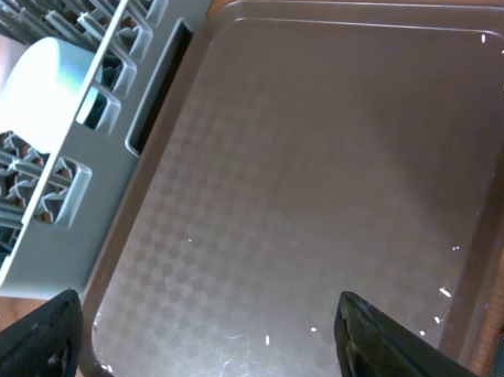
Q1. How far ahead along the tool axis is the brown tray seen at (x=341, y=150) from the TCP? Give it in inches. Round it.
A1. 8 in

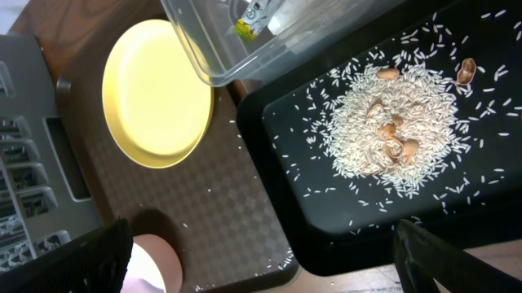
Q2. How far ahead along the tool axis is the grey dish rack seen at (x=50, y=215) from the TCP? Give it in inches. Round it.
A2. 9 in

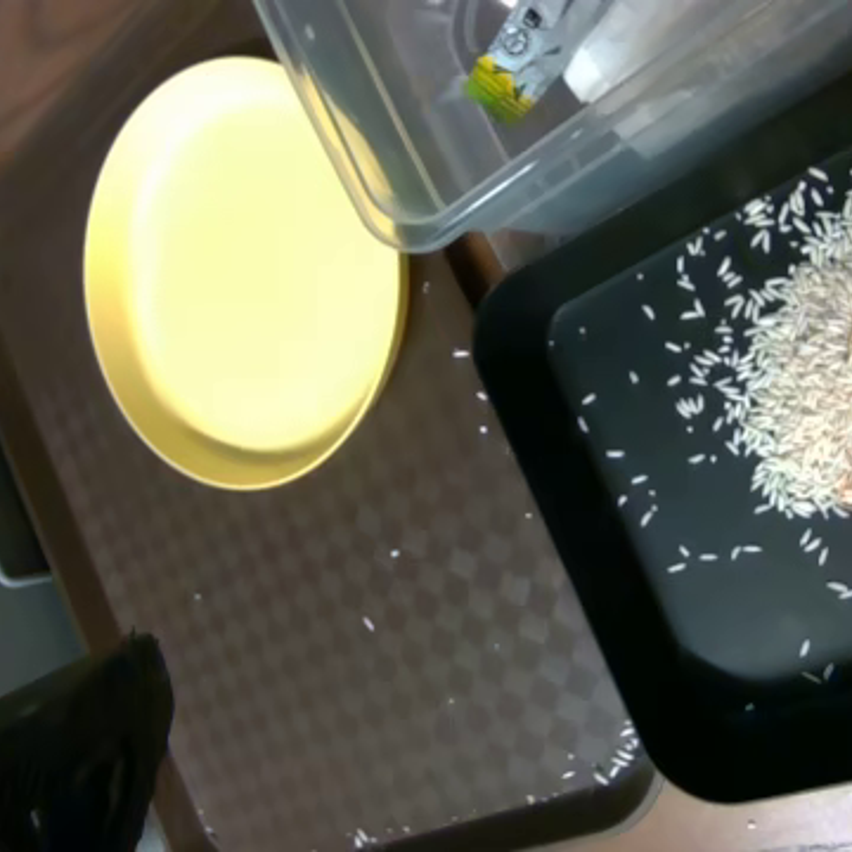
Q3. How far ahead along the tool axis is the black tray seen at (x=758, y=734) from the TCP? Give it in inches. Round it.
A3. 5 in

